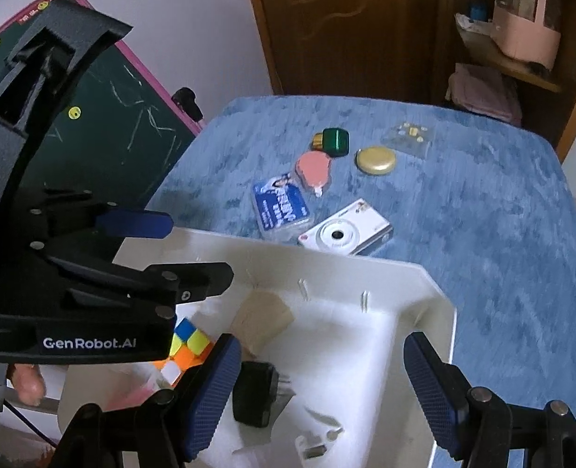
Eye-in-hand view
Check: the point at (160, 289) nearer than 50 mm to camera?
No
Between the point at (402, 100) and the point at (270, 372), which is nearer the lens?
The point at (270, 372)
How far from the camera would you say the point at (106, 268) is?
91 mm
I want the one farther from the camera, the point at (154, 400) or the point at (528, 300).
The point at (528, 300)
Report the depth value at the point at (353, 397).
217 mm
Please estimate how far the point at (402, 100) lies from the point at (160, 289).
1478 mm
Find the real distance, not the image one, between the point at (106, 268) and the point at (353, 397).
219 mm
